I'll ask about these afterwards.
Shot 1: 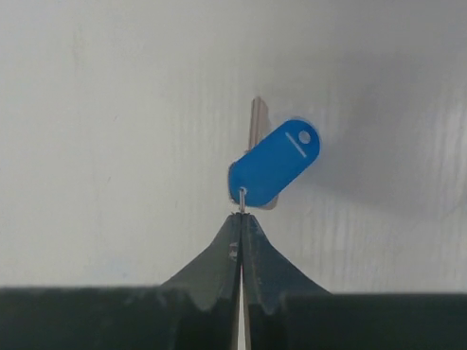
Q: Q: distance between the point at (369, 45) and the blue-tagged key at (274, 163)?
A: 6.5 centimeters.
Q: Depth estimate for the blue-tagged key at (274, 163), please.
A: 14.9 centimeters.
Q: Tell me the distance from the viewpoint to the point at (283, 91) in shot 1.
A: 17.5 centimeters.
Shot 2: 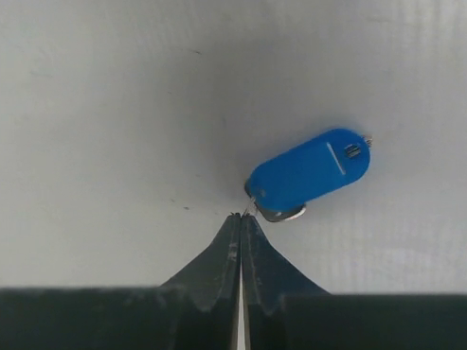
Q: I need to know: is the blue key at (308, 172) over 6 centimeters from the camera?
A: Yes.
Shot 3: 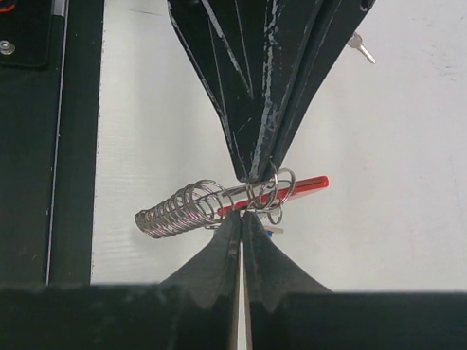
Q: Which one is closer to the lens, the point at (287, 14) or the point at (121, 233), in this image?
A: The point at (287, 14).
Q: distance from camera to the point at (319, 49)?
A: 12.2 centimeters.
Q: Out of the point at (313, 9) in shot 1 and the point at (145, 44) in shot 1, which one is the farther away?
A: The point at (145, 44) in shot 1.
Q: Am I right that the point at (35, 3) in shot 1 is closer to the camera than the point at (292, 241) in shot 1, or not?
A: No.
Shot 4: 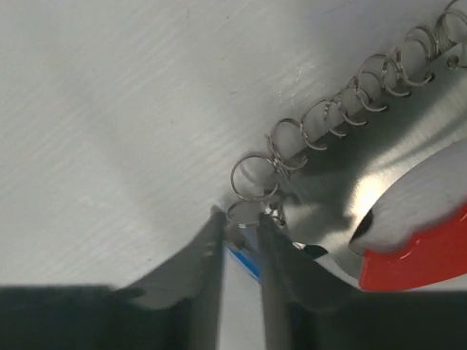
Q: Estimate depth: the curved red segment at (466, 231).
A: 16.3 centimeters.
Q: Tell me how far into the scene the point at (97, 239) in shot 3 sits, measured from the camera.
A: 34.2 centimeters.
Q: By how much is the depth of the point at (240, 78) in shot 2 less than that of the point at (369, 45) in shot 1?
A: 2.0 centimeters.
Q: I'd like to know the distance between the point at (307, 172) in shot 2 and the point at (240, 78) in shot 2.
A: 4.2 centimeters.
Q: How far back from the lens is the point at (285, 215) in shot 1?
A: 19.0 centimeters.
